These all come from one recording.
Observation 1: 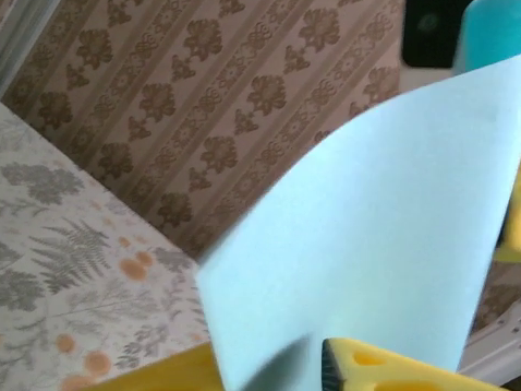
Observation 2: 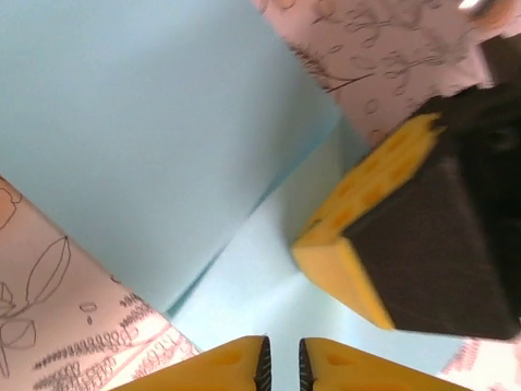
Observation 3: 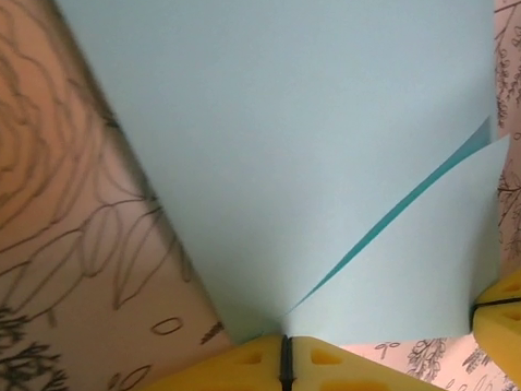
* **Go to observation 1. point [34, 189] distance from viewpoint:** 59.8 cm
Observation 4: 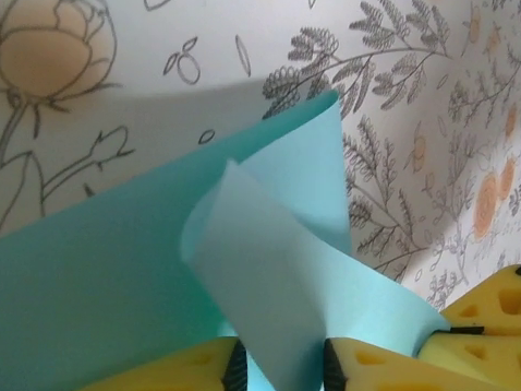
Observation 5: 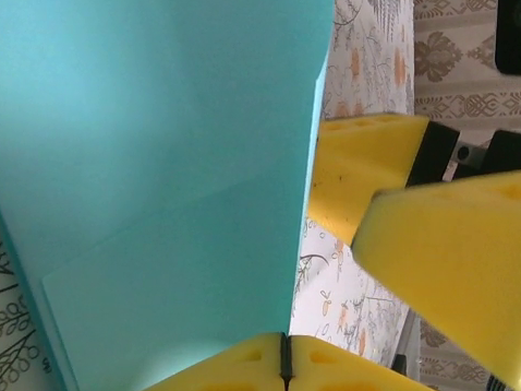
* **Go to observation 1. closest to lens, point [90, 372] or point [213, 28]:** point [90, 372]
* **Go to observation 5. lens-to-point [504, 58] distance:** 14.3 cm
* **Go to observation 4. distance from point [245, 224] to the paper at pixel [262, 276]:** 1.2 cm
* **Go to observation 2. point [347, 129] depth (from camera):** 16.4 cm
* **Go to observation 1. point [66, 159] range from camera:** 71.6 cm
